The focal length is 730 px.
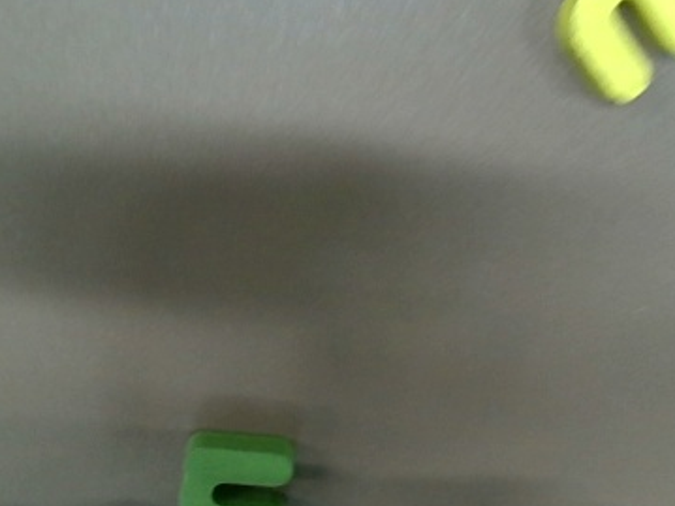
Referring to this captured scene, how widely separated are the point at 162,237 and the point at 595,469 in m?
0.117

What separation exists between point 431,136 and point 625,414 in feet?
0.272

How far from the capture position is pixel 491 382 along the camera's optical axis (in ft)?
0.548

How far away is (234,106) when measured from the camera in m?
0.145

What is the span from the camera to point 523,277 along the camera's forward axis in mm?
161

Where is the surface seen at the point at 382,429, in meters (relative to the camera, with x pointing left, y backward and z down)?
(-0.010, -0.167, 0.041)

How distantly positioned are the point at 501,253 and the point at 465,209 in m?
0.013

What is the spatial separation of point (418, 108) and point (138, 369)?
81 millimetres

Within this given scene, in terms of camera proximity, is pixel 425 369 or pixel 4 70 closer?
pixel 4 70

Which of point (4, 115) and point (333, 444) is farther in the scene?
point (333, 444)

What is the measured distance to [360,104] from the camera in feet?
0.485

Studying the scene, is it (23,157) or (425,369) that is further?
(425,369)

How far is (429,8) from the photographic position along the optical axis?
145 mm

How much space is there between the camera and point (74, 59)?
0.459 feet

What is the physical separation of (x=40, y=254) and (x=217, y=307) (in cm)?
3.8

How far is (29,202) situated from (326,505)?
0.312 ft

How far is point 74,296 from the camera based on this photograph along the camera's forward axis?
152 millimetres

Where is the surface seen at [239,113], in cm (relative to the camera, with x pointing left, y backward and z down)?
(1.9, -14.6, -2.8)

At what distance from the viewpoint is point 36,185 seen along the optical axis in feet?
0.477

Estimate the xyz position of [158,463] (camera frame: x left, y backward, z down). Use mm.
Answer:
(41, -164, 48)

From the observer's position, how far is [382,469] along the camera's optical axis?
0.170 m
